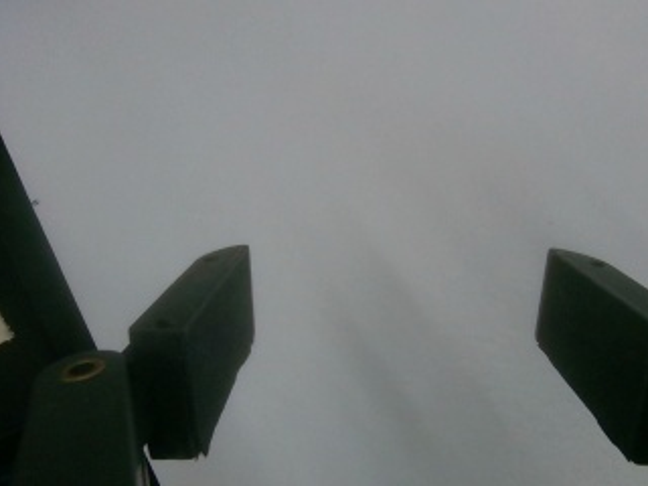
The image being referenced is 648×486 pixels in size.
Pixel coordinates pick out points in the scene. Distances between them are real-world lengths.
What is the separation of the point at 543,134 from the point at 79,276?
0.230m

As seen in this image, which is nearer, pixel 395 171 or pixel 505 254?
pixel 505 254

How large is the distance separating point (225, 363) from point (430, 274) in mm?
123

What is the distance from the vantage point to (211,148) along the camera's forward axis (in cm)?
22.3

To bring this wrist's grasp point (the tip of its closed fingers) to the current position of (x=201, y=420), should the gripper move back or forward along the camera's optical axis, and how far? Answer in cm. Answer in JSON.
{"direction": "back", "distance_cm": 3.8}

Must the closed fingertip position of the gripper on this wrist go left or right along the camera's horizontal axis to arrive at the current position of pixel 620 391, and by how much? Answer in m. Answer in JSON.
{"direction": "right", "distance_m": 0.034}

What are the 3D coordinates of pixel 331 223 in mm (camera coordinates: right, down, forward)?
(4, -9, 203)

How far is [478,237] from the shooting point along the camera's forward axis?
0.196 metres

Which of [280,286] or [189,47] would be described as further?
[189,47]

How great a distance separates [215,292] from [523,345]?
142mm

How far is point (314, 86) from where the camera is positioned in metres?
0.236

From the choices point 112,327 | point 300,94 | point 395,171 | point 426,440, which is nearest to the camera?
point 426,440

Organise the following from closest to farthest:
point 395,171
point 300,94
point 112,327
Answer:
point 112,327 → point 395,171 → point 300,94

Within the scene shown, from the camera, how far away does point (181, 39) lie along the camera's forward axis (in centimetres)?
25.5

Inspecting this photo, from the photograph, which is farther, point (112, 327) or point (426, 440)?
point (112, 327)

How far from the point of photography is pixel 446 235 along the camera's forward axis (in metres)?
0.197

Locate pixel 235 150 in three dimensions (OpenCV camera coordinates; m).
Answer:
(-0.043, -0.046, 0.221)

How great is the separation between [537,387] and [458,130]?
12.7 centimetres

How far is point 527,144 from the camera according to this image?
0.215m

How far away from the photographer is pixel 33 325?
25.2 cm

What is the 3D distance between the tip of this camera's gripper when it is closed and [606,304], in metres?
0.050

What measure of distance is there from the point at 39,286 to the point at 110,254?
79 mm

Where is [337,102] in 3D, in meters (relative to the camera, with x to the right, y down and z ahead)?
(0.007, -0.074, 0.231)

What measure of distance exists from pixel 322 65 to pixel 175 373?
21.0 cm

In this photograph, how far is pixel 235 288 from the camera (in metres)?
0.095

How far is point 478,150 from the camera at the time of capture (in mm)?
215

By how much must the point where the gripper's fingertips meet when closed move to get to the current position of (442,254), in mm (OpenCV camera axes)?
(36, -2, 82)
